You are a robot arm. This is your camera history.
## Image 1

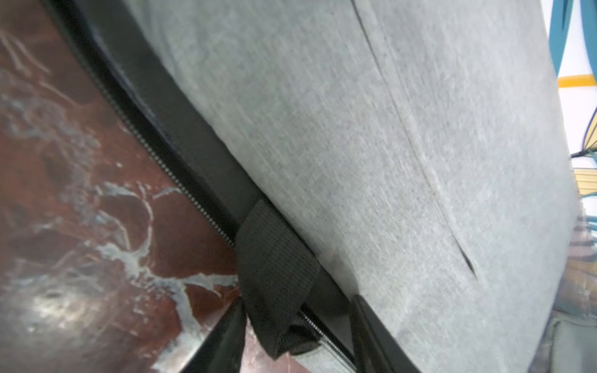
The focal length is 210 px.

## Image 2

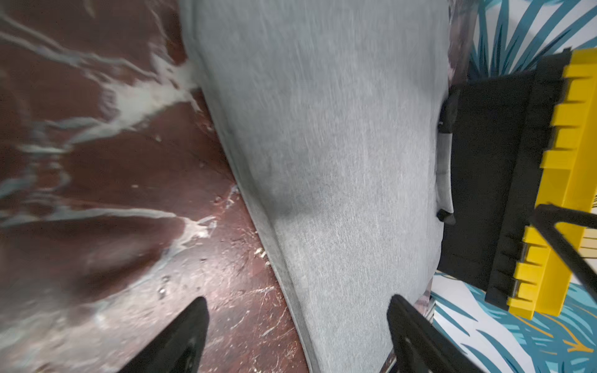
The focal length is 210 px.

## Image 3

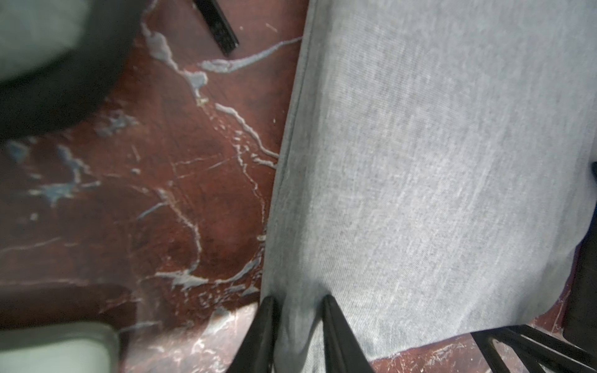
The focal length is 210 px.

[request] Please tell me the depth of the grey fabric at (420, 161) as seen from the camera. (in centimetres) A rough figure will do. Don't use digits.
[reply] Eight centimetres
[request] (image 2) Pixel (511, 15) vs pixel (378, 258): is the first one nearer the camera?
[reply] Nope
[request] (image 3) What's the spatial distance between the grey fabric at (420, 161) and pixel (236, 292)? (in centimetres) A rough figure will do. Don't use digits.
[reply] Nine centimetres
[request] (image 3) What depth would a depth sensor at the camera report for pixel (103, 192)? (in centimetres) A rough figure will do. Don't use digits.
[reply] Seven centimetres
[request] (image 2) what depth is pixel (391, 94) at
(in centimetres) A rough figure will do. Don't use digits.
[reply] Sixteen centimetres
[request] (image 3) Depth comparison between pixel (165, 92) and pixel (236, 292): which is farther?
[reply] Pixel (236, 292)
